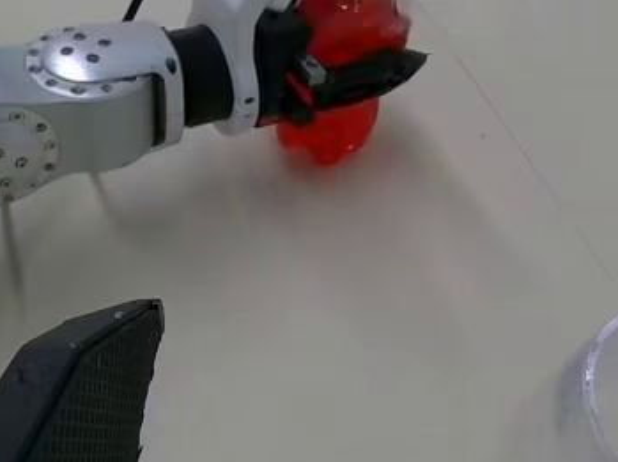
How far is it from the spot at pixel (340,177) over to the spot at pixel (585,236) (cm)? approximately 14.9 centimeters
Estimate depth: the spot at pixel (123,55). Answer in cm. approximately 31.4 centimeters
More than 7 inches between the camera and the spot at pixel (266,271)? yep
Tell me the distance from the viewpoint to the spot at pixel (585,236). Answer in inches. approximately 16.1 inches
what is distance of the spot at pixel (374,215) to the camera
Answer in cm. approximately 41.0 centimeters
